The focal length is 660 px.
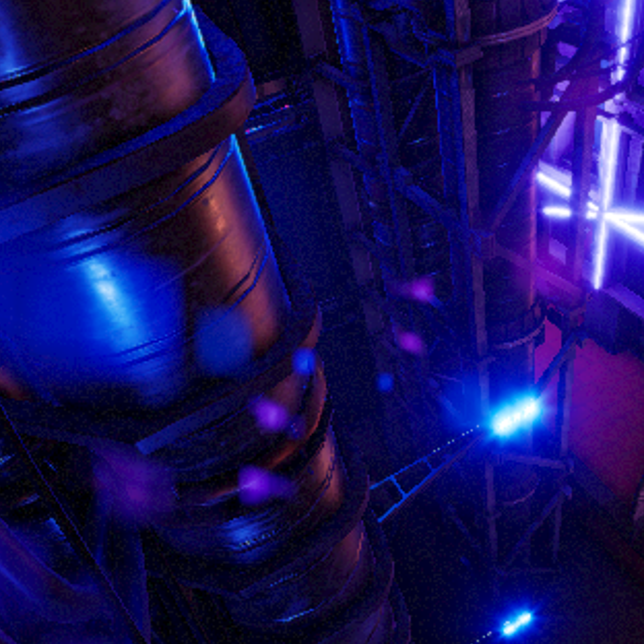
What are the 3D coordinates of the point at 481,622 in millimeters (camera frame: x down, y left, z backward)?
(8062, -4295, -16876)

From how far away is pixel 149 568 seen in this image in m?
5.39

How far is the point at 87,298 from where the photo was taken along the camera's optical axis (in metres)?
3.39

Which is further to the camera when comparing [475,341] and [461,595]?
[461,595]

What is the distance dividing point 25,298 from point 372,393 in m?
14.5

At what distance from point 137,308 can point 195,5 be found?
7.23 feet

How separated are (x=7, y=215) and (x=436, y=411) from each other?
14.1m

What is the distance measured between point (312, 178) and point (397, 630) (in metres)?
8.82

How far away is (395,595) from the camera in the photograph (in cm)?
781

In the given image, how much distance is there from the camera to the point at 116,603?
2.78 meters

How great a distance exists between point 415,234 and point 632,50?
638 centimetres

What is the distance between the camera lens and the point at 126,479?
4635mm

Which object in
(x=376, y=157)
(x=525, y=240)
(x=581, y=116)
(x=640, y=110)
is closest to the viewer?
(x=581, y=116)

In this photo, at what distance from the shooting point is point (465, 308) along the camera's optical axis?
11070mm

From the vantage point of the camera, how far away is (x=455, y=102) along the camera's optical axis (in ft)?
26.5

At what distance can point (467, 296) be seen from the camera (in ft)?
33.2

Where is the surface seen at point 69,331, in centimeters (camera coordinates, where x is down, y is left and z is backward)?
(6, 132, -354)

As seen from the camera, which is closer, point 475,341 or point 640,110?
point 475,341

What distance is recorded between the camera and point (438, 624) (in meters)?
17.1

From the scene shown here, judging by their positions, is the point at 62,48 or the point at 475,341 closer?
the point at 62,48

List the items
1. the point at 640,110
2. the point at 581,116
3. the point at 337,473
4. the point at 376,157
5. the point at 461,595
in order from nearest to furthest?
the point at 337,473 < the point at 581,116 < the point at 376,157 < the point at 640,110 < the point at 461,595

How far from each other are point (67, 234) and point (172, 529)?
274 cm

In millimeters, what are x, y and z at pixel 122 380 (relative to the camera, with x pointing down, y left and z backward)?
(349, 1122, -3787)
